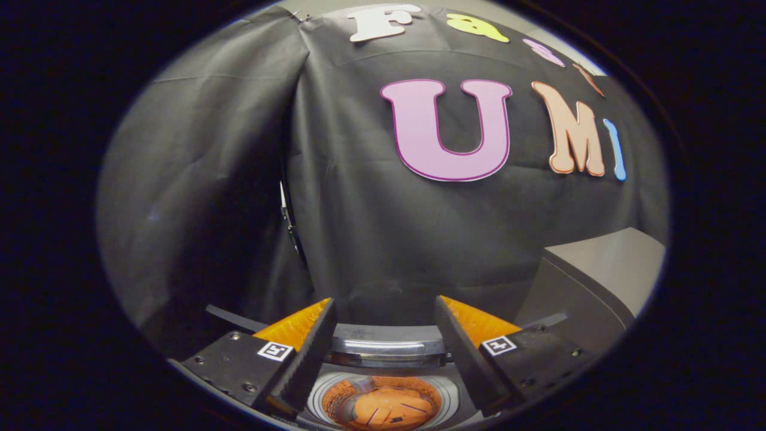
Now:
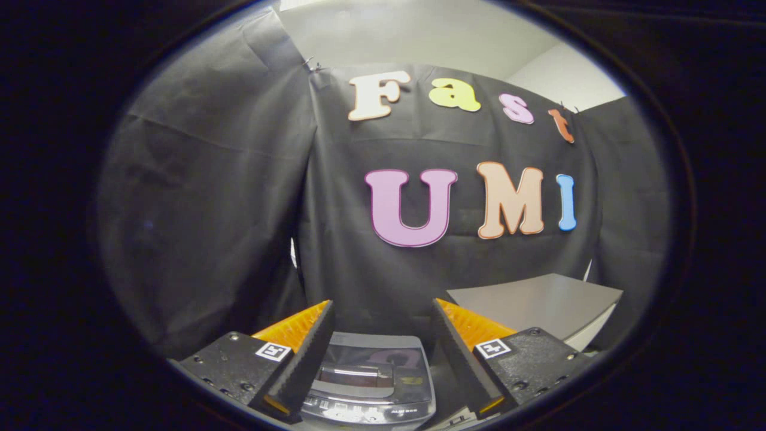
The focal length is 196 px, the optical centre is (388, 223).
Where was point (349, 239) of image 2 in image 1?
[365, 175]
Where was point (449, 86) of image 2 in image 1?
[467, 20]
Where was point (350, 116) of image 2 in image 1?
[353, 38]
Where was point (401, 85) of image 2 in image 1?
[411, 13]
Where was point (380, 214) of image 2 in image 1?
[409, 136]
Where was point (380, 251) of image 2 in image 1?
[412, 191]
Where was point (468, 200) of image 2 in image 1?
[527, 122]
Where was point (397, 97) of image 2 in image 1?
[410, 21]
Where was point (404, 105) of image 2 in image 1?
[420, 27]
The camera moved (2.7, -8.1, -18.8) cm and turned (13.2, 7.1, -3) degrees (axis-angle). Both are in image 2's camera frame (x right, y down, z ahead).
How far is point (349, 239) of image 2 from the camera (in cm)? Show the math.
Same point in image 1: (365, 175)
Lens distortion: too large to triangulate
Estimated depth ≈ 57.0 cm
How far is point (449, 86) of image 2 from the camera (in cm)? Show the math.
Same point in image 1: (467, 20)
Lens distortion: too large to triangulate
Estimated depth ≈ 60.5 cm
